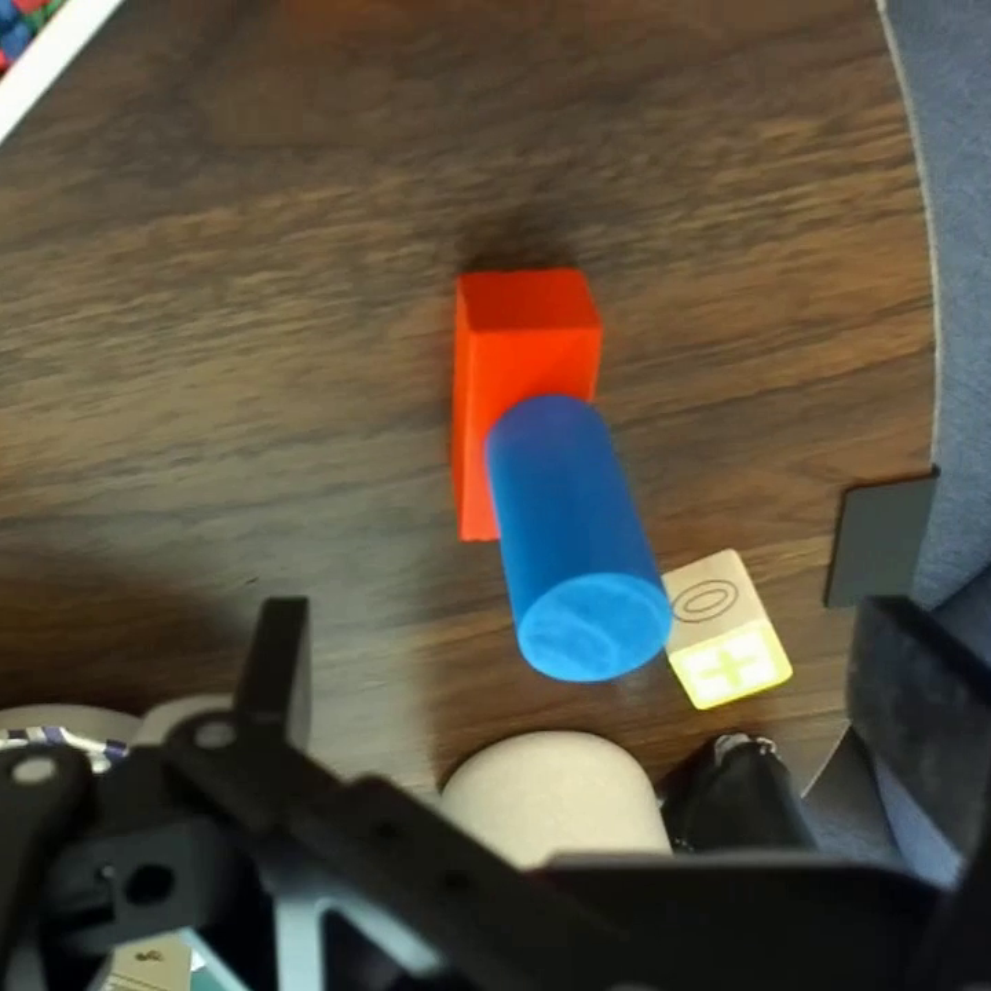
Prompt: Next: overall length of the blue block seen at (x=577, y=555).
Response: 6.1 cm.

Prompt: The blue block seen at (x=577, y=555): how wide?
Response: 2.7 cm.

Prompt: In this picture, how far from the camera is the blue block seen at (x=577, y=555)?
Response: 18.5 cm.

Prompt: Between the blue block seen at (x=577, y=555) and the red block seen at (x=529, y=335), what's the distance?
Response: 5.4 cm.

